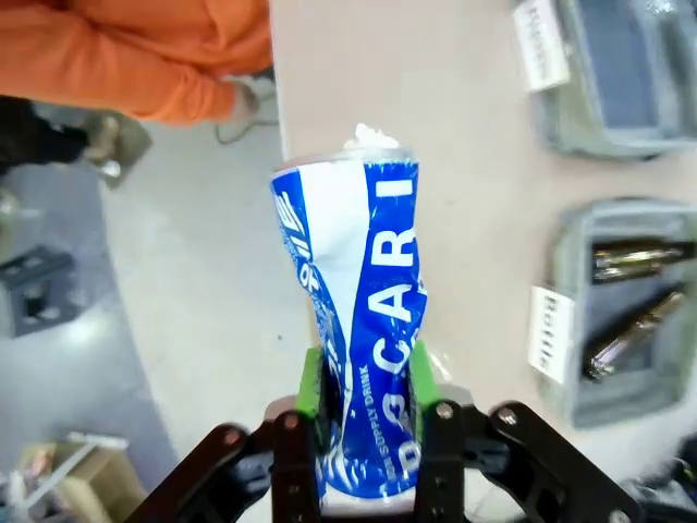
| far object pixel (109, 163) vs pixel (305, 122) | Pixel (109, 163). |
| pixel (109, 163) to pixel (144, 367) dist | 0.913 metres. |
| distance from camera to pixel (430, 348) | 0.498 metres. |
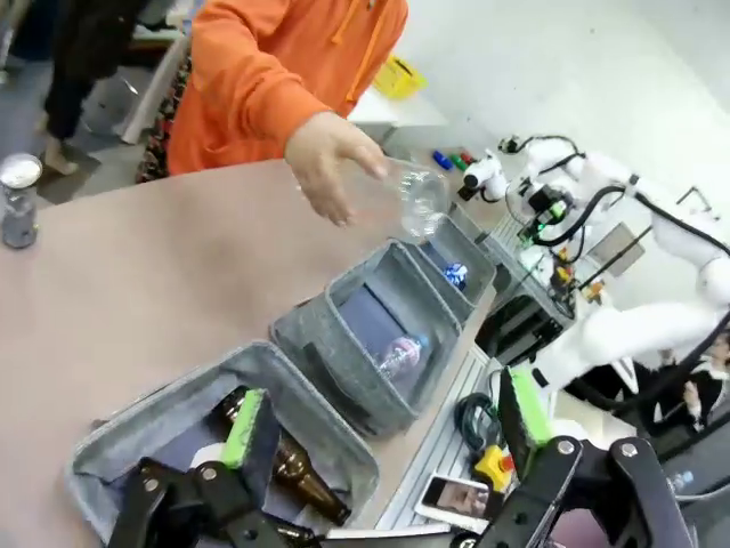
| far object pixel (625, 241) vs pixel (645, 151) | Pixel (645, 151). |
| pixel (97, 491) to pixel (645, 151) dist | 3.844 metres. |
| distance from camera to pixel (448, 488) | 0.715 metres. |
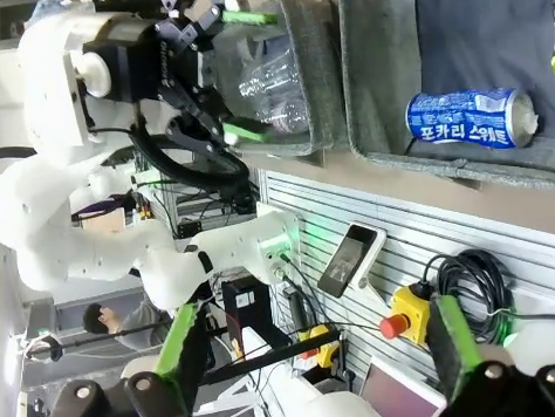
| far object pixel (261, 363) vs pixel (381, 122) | Pixel (261, 363). |
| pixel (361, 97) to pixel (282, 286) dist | 0.761 metres. |
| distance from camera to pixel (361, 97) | 0.456 metres. |
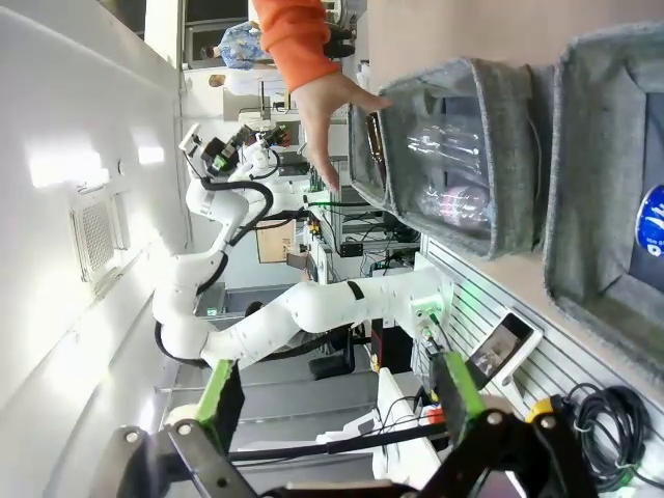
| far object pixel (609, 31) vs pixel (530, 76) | Pixel (530, 76). |
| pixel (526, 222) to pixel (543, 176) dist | 0.055 metres. |
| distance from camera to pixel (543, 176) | 0.350 metres. |
